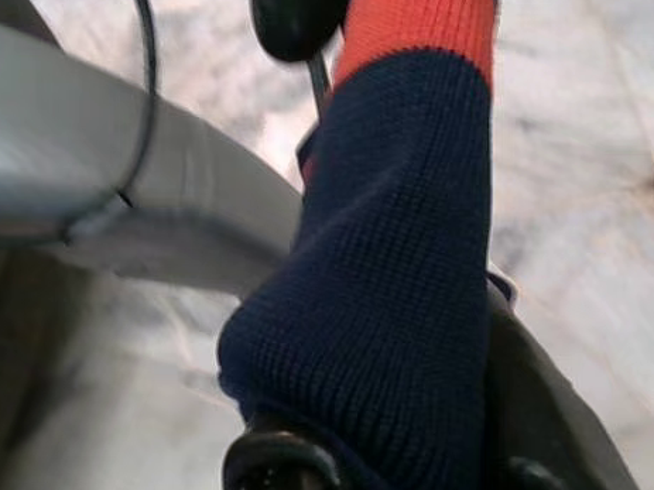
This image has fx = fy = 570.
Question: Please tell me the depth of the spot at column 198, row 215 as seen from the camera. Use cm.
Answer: Maybe 28.8 centimetres.

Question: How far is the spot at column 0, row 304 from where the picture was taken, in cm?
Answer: About 80.2 centimetres.

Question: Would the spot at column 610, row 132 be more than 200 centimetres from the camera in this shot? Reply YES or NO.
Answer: NO.

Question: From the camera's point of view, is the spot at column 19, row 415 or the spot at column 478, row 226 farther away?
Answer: Probably the spot at column 19, row 415.

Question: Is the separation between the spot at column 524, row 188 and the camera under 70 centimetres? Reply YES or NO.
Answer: NO.

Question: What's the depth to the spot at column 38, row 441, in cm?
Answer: I'd estimate 86.8 centimetres.

